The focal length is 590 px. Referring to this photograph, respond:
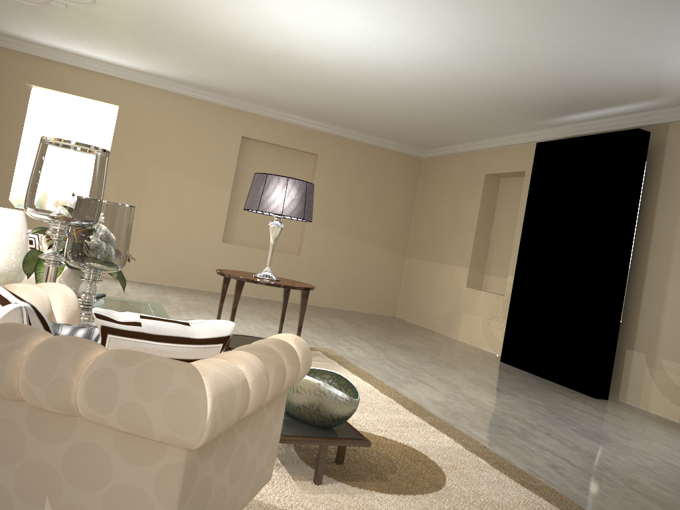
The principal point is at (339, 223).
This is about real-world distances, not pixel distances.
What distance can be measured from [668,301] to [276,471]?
11.9 ft

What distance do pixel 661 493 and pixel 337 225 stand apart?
18.2 ft

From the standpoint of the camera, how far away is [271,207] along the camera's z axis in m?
3.76

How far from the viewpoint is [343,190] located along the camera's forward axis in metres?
7.79

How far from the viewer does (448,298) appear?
23.2 feet

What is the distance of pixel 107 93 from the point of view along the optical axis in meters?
6.65

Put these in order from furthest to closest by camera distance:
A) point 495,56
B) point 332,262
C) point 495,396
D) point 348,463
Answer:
point 332,262 → point 495,56 → point 495,396 → point 348,463

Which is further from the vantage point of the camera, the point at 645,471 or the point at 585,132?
the point at 585,132

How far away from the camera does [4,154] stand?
6.28 metres

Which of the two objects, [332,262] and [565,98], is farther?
[332,262]

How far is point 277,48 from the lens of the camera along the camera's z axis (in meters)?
5.00

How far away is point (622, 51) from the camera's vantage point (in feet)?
12.4

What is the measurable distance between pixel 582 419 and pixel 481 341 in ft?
8.60

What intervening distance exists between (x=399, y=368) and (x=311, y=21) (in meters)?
2.61

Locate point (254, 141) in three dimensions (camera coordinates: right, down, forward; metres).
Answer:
(-1.08, -1.04, 7.46)

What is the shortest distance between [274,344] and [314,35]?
3.59m

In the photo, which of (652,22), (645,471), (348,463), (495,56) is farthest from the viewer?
(495,56)

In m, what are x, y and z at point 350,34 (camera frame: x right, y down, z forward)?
(0.08, -1.40, 4.35)

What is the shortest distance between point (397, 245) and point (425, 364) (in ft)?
11.6

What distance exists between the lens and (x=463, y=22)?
380cm

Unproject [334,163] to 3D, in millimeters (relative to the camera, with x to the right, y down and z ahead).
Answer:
(-74, -786, 7726)

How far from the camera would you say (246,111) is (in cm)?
726
